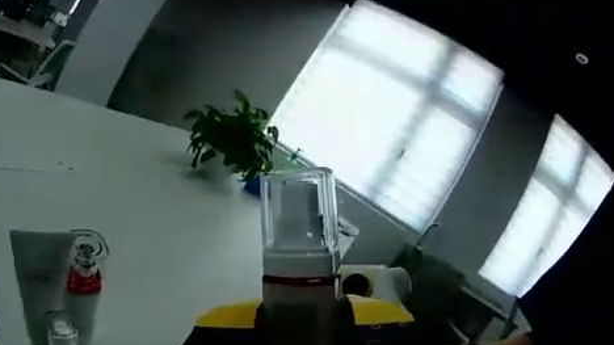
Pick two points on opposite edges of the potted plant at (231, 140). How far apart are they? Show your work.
Physical size: about 32.7 cm
Edges: (217, 107), (249, 181)
Apparent size = sqrt((249 - 217)^2 + (181 - 107)^2) = 81 px
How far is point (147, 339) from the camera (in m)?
0.29
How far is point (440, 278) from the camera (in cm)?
164.2
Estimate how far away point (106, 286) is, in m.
0.32
